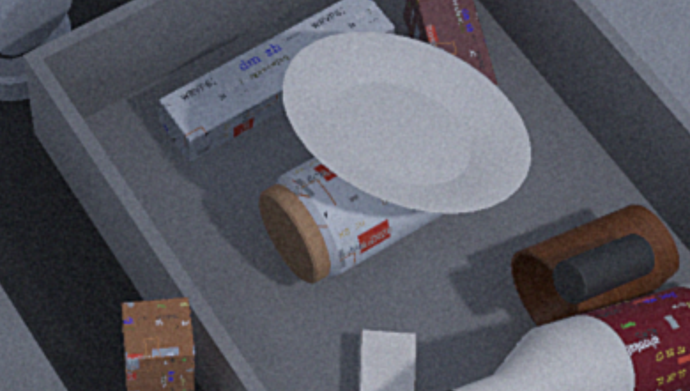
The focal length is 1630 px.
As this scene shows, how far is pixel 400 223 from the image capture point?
1247 millimetres

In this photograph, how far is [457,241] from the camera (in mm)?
1311

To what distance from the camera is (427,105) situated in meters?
1.27

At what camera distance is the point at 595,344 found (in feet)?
3.68

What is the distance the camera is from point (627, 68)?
4.164 ft

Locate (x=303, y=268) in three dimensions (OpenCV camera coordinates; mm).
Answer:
(-32, 55, 1248)

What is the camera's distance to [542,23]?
134.6 cm

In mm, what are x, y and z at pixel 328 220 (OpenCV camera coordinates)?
(-13, 18, 1216)

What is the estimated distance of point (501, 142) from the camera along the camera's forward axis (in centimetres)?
125.6

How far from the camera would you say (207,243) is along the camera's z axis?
1290 mm

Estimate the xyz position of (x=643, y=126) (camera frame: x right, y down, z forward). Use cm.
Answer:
(23.0, -5.4, 129.2)

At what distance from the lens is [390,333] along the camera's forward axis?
4.080 ft
